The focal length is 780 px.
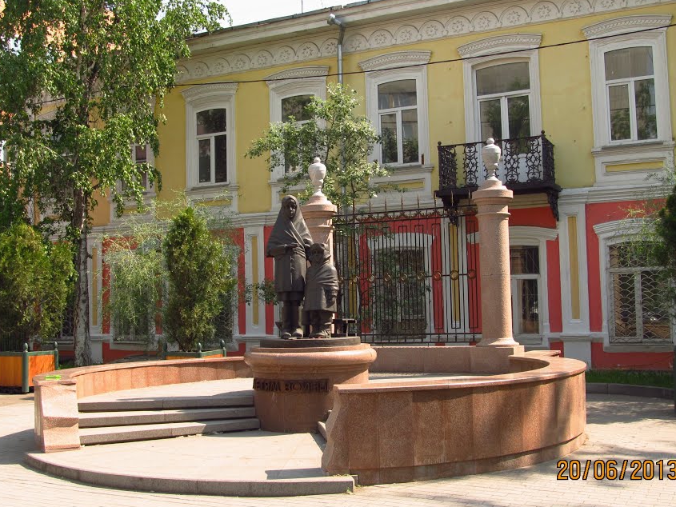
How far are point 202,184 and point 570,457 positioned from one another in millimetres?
15615

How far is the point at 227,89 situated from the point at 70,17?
4.86 m

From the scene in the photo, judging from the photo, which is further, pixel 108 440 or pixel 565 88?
pixel 565 88

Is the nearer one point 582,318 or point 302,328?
point 302,328

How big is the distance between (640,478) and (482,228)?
5.55m

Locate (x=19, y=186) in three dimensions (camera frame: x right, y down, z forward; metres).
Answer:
(-7.87, -1.65, 19.15)

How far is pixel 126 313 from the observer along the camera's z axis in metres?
19.8

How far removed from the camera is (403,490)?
6999 millimetres

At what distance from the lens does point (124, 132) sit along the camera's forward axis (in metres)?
19.2

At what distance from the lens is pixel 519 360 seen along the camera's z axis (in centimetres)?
1137

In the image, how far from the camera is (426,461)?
7.35 meters

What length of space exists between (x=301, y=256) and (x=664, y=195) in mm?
9340

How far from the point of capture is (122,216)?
22.9 m

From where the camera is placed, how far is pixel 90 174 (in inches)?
752

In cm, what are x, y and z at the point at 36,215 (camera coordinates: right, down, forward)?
(-980, -124, 2521)

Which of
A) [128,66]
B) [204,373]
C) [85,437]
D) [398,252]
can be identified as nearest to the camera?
[85,437]

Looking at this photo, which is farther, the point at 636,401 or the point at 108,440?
the point at 636,401

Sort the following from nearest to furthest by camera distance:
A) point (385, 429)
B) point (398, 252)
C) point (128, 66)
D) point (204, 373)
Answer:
point (385, 429) → point (204, 373) → point (398, 252) → point (128, 66)

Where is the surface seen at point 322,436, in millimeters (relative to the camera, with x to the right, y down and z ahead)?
(-177, 2116, 9058)

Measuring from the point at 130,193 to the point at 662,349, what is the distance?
1331 cm

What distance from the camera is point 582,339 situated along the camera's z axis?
1752 centimetres

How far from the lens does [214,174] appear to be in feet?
72.3

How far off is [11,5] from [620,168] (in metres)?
14.9
